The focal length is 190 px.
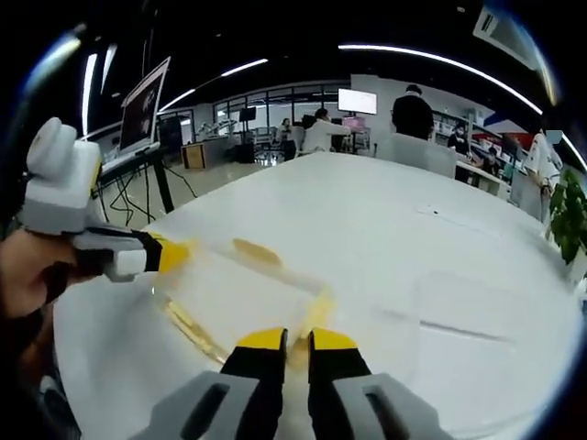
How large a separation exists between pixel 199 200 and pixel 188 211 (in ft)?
0.19

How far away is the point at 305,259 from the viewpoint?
218 millimetres

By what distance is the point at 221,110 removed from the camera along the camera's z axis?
513.0cm

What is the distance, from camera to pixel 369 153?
3.69 m

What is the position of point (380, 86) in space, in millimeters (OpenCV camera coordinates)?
(2072, -3636, 3329)

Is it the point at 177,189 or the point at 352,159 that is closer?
the point at 352,159

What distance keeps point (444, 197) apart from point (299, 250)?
0.48 meters

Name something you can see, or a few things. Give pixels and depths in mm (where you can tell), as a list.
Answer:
- yellow latch (301, 344)
- white table (413, 238): 250 mm
- laptop (145, 110)

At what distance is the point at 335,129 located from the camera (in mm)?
2061

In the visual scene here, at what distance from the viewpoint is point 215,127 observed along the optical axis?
4525 millimetres

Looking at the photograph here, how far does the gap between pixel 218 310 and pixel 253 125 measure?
630.6cm

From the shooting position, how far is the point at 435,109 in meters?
2.92

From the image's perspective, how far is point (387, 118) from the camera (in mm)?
3590

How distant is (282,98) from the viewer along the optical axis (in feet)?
15.46

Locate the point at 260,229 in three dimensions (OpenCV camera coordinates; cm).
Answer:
(-5.1, -0.8, 27.9)

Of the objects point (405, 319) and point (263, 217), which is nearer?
point (405, 319)

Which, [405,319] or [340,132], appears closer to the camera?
[405,319]

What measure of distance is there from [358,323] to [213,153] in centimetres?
507.8
